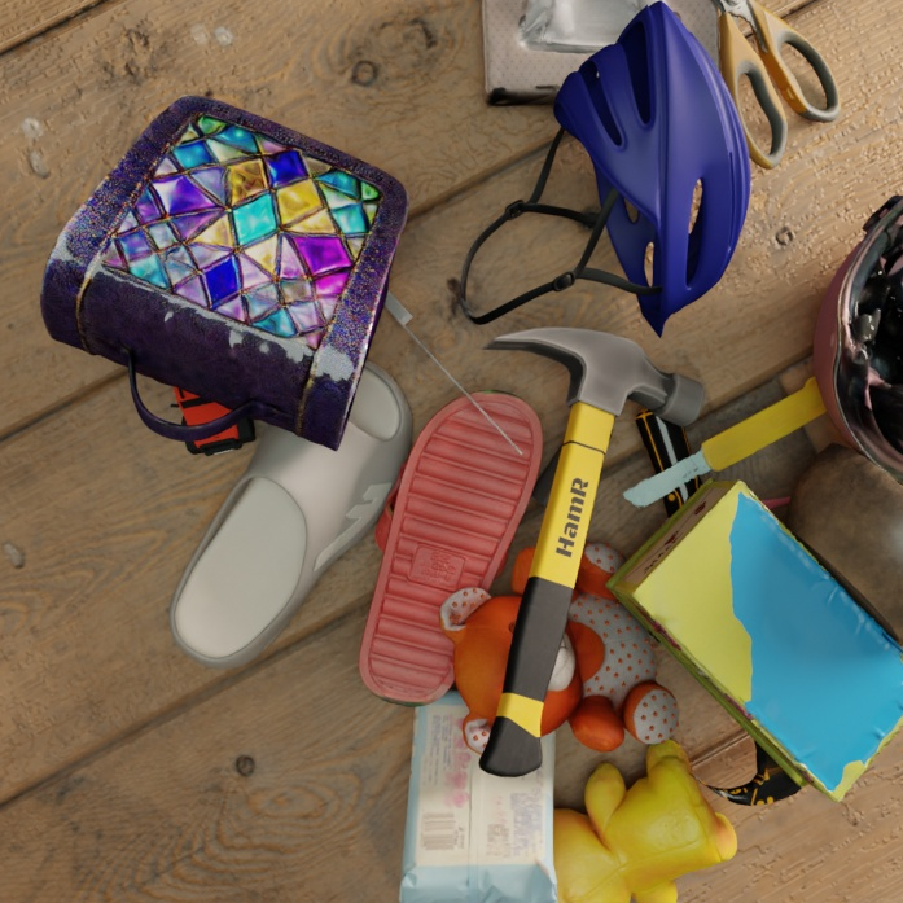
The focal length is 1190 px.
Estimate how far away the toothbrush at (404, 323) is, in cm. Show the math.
Edges: (386, 298), (522, 452)
Real size parallel to the image plane ≈ 15.3 cm
Size in the image = √((522 - 386)² + (452 - 298)²) = 205 px
Distance from the camera = focal length × real size / size in the image = 1190 × 15.3 / 205 = 88.8 cm
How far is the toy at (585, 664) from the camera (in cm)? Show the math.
Edges: (442, 603), (677, 725)
Real size parallel to the image plane ≈ 19.6 cm
Size in the image = √((677 - 442)² + (725 - 603)²) = 265 px
Distance from the camera = focal length × real size / size in the image = 1190 × 19.6 / 265 = 88.0 cm
